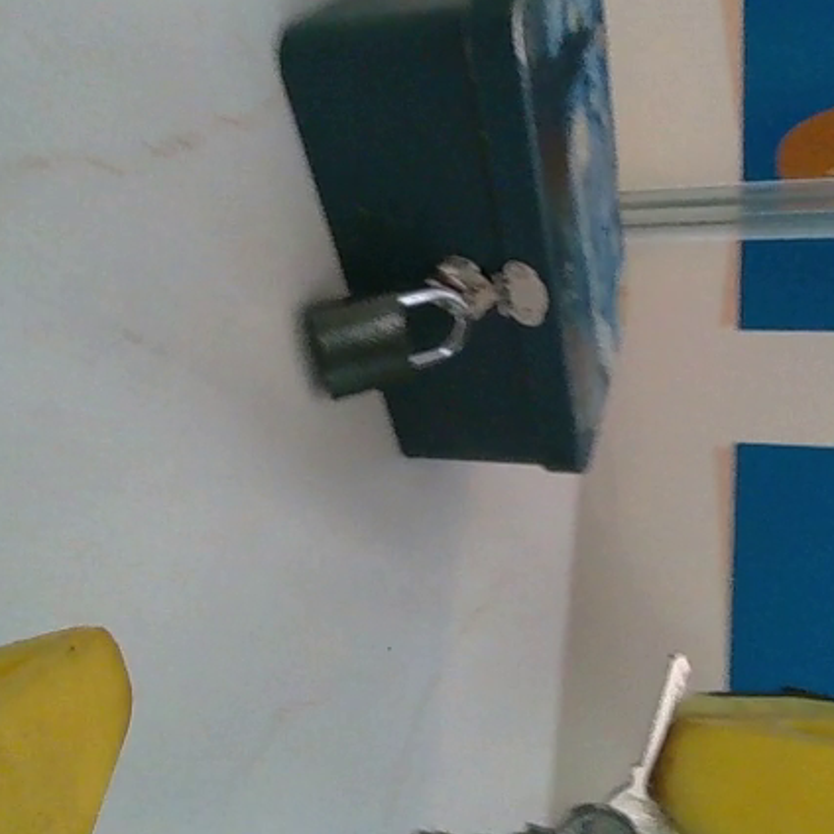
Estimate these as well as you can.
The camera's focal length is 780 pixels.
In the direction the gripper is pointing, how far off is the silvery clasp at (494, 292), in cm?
16.7 cm or so.
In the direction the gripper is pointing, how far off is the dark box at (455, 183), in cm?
16.5 cm or so.
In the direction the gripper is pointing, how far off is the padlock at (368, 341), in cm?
15.1 cm or so.
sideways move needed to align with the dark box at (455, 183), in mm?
Approximately 16 mm left.
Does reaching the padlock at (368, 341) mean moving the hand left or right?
Going by the photo, left.
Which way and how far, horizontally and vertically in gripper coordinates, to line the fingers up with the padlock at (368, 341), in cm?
The gripper should go 4.3 cm left and 2.6 cm down.
